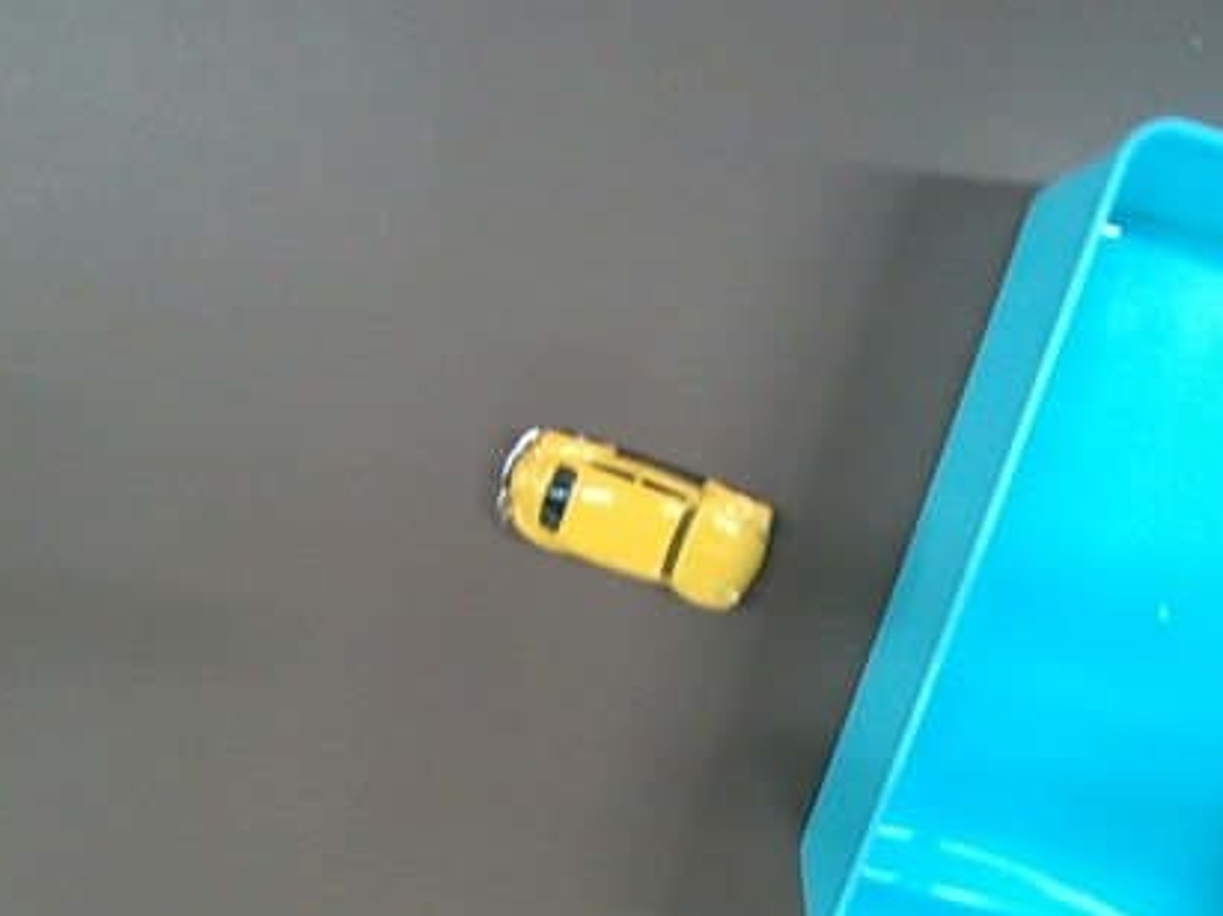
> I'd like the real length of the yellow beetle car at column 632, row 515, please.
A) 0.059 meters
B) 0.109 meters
B) 0.109 meters
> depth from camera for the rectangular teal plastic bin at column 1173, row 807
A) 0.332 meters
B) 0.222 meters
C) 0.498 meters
C) 0.498 meters
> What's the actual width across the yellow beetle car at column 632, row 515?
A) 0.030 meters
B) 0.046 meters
B) 0.046 meters
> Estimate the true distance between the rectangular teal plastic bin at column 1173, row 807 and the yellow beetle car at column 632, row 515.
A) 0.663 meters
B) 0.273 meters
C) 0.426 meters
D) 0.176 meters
B) 0.273 meters
